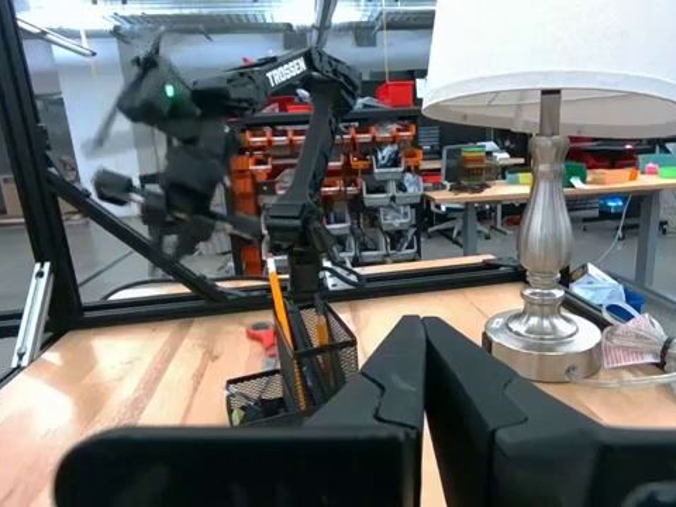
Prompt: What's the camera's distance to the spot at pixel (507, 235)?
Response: Roughly 419.3 cm.

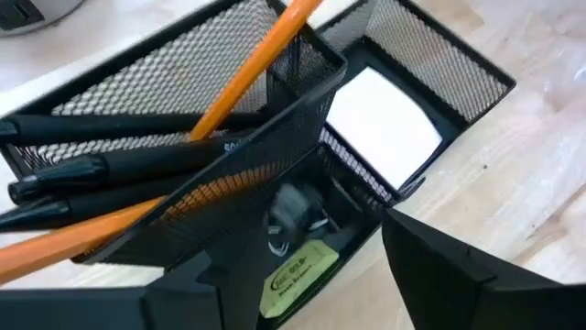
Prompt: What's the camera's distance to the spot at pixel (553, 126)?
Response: Roughly 22.0 cm.

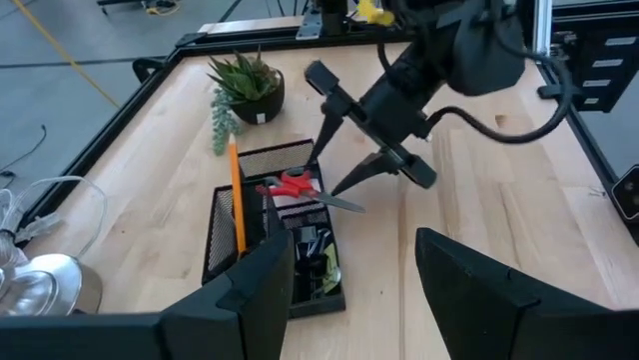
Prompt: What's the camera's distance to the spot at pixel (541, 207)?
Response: Roughly 36.0 cm.

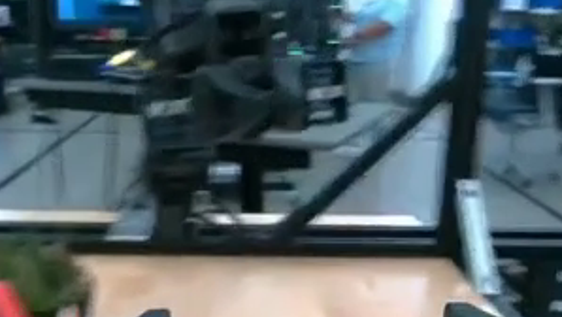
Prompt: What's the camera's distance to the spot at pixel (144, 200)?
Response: Roughly 88.4 cm.

